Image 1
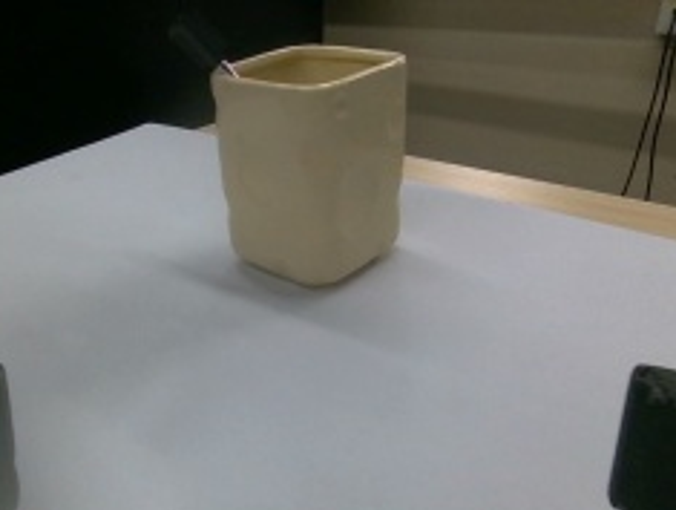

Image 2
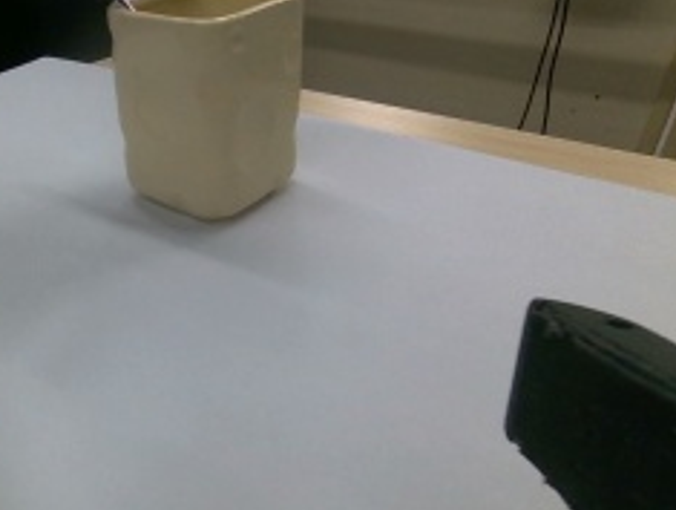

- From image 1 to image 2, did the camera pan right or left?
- Right.
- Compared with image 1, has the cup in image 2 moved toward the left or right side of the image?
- Left.
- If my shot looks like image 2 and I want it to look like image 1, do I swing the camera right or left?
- Left.
